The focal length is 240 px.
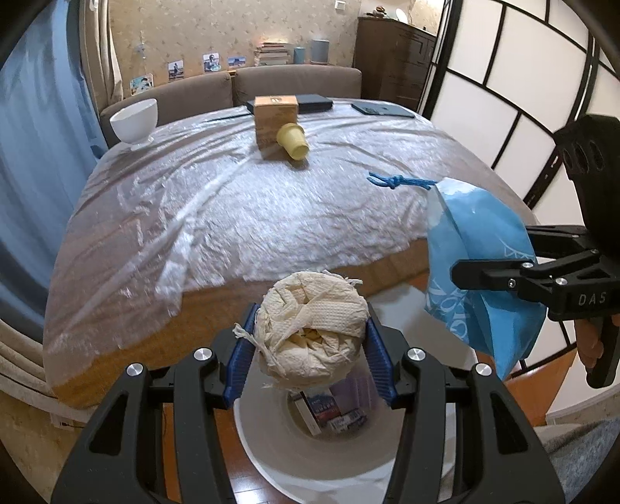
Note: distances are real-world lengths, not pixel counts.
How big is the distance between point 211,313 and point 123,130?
328 millimetres

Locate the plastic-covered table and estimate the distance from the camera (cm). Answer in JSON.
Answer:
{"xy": [233, 217], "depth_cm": 20.8}

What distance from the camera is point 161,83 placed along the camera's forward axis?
3.695ft

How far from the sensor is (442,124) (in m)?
0.992

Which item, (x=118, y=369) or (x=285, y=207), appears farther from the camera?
(x=285, y=207)

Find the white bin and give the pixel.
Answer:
(310, 457)

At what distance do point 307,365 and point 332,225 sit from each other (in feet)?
0.465

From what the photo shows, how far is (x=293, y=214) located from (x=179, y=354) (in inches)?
5.90

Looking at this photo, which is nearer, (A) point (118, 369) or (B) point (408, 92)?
(A) point (118, 369)

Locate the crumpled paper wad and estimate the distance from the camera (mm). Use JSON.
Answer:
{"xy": [312, 342], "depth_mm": 97}

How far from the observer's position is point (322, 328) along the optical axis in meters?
0.099

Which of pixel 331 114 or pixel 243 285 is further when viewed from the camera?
pixel 331 114

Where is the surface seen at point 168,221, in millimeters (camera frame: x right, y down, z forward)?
(-133, -30, 199)

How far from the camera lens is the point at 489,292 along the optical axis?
11.2 cm

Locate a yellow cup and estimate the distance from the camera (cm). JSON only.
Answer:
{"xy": [293, 141], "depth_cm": 25.7}

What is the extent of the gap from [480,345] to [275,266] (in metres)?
0.164

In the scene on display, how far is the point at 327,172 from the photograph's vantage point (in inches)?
10.30

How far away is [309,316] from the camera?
4.03 inches

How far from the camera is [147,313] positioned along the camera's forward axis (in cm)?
14.5

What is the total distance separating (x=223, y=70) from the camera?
1.281 m

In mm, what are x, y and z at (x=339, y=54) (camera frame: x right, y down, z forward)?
(269, -1693, 1492)

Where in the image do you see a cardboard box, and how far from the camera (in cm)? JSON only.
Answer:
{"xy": [276, 117], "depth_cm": 27.1}
